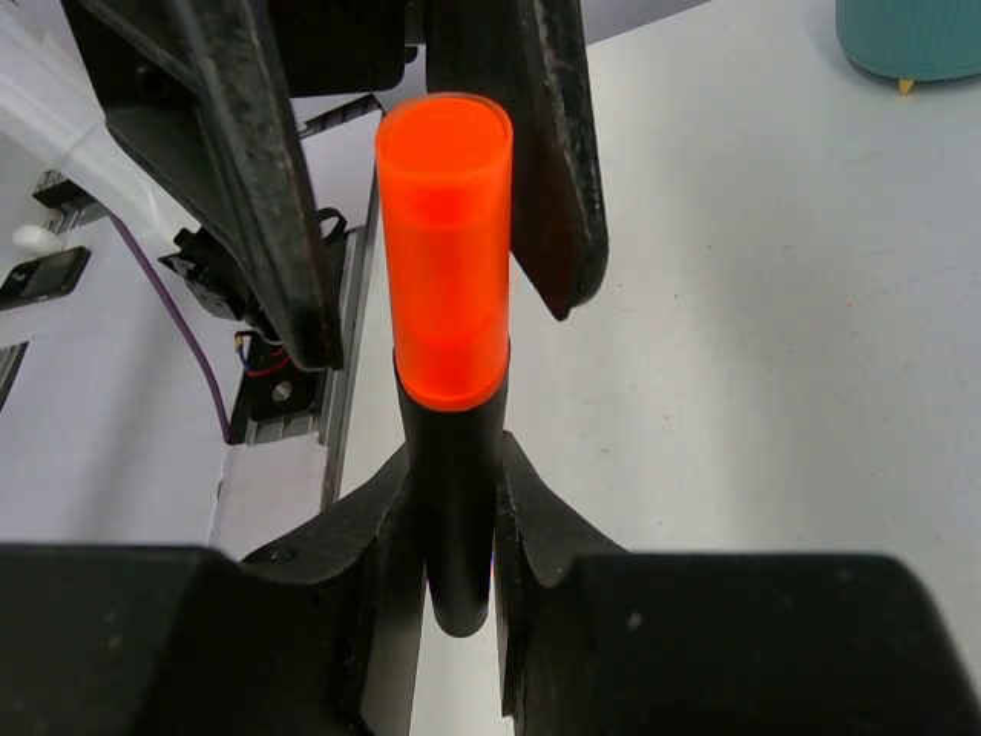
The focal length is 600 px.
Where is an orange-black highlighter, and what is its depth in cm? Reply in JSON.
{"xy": [445, 144], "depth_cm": 6.4}
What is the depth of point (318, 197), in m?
0.661
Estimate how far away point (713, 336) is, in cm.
40.2
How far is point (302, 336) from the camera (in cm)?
7.2
